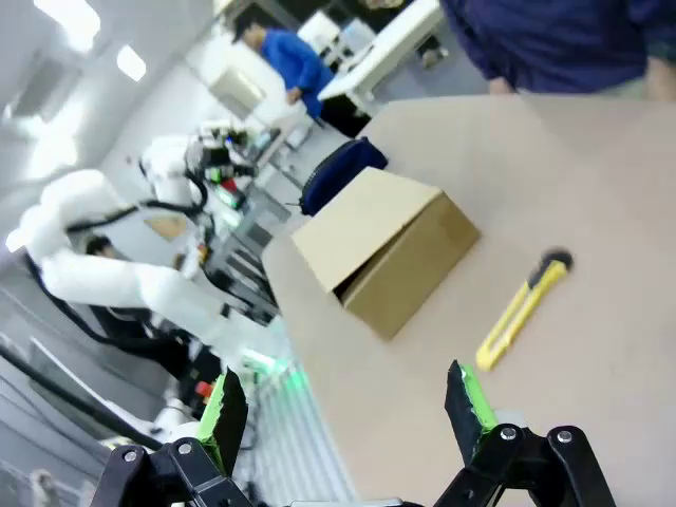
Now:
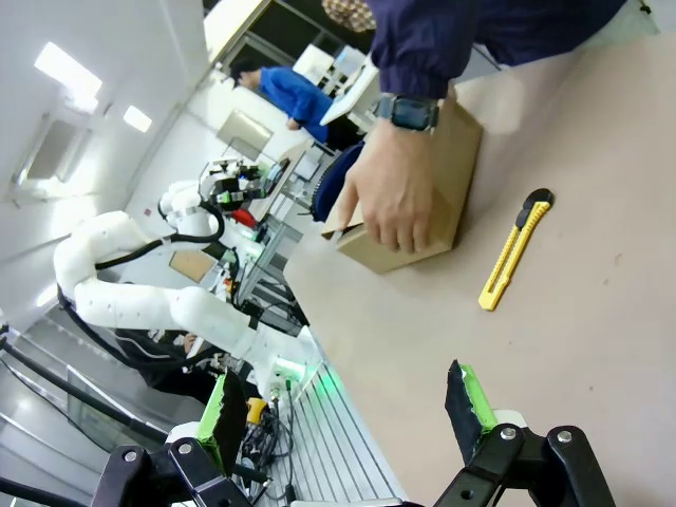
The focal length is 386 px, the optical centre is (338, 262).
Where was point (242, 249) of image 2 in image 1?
[219, 215]
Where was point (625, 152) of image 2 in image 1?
[657, 234]
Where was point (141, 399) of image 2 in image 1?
[100, 351]
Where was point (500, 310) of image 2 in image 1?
[498, 372]
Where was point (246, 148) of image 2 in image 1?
[236, 106]
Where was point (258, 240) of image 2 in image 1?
[236, 207]
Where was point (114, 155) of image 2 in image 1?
[103, 99]
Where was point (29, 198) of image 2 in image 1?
[9, 136]
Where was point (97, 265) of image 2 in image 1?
[68, 229]
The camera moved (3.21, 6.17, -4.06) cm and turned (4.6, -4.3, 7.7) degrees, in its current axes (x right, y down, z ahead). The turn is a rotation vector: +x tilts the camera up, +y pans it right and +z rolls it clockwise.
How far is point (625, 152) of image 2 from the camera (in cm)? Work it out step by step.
Match in image 1: (657, 234)
Lens distortion: too large to triangulate
Estimated depth ≈ 29.4 cm
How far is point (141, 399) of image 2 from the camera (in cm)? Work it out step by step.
Match in image 1: (100, 351)
Lens distortion: too large to triangulate
Estimated depth ≈ 366.0 cm
